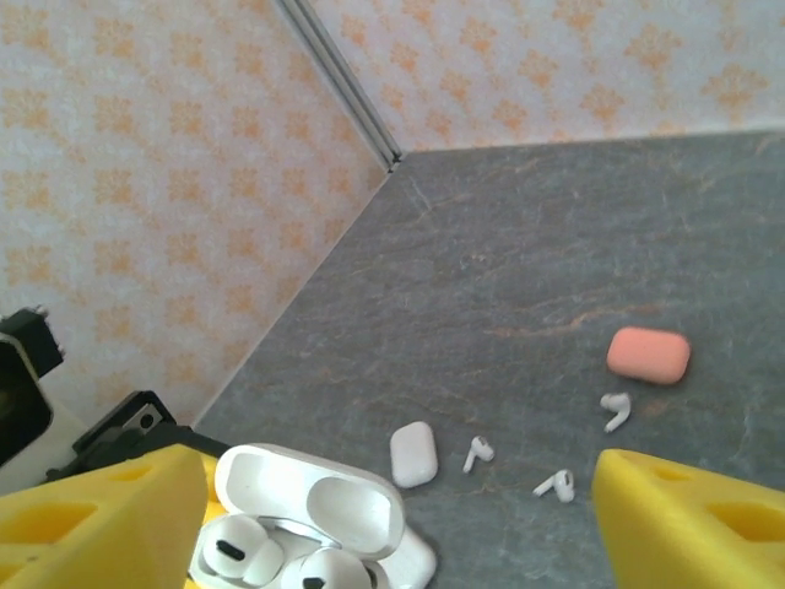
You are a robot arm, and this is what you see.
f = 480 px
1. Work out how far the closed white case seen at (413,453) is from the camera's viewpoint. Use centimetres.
44.8
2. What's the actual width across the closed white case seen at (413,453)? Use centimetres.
4.5
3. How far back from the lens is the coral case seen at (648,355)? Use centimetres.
39.0
